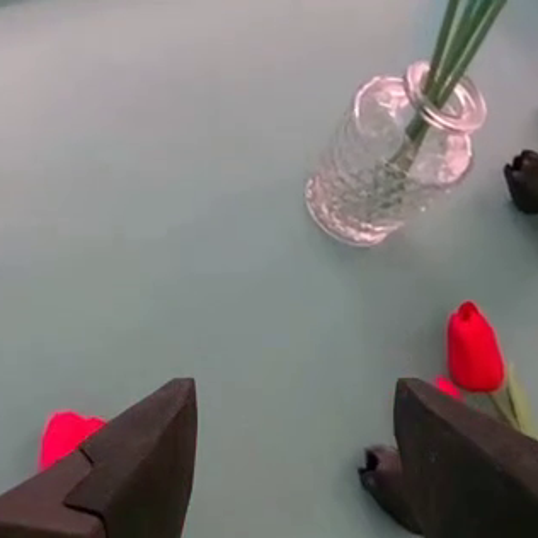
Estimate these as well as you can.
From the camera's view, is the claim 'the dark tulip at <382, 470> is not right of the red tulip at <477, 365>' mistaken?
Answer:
No
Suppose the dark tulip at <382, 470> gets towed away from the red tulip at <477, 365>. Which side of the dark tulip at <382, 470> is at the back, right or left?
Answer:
Right
